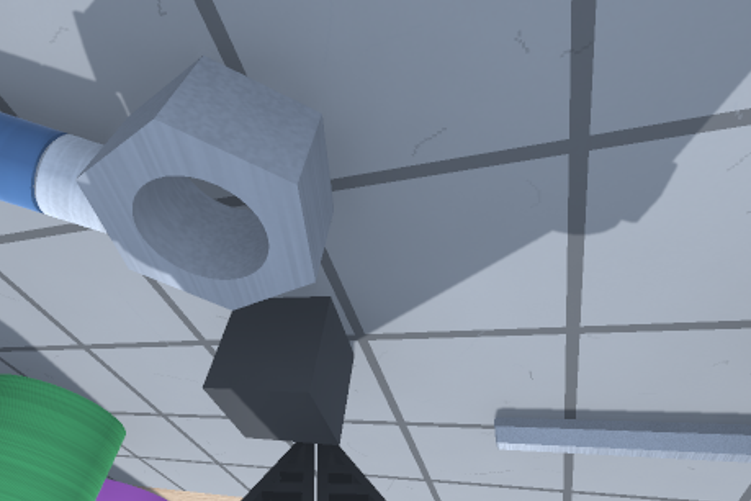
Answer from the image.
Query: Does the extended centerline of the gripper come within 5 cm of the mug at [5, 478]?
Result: no
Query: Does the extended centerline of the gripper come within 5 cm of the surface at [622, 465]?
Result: no
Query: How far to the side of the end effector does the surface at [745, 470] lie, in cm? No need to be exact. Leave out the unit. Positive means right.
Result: +13
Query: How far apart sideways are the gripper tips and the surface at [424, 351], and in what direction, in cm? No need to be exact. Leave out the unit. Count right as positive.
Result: +3
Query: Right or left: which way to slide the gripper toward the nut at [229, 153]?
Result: left
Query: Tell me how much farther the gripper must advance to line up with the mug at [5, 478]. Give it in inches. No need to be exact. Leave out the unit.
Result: 1
